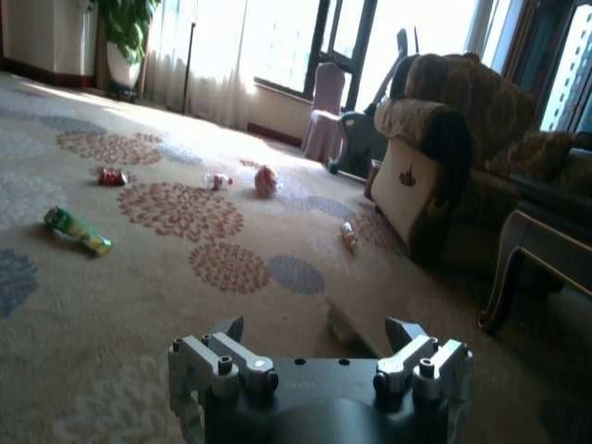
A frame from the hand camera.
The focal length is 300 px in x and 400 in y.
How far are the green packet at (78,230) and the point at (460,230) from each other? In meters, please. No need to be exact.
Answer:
around 1.8 metres
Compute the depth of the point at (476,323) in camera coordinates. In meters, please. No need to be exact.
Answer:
around 1.3 metres
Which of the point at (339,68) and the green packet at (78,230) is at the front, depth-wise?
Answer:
the green packet at (78,230)
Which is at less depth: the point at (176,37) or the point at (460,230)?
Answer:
the point at (460,230)
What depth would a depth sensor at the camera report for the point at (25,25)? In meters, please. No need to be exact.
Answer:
around 2.7 metres
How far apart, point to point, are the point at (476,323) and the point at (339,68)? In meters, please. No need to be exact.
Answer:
around 3.2 metres
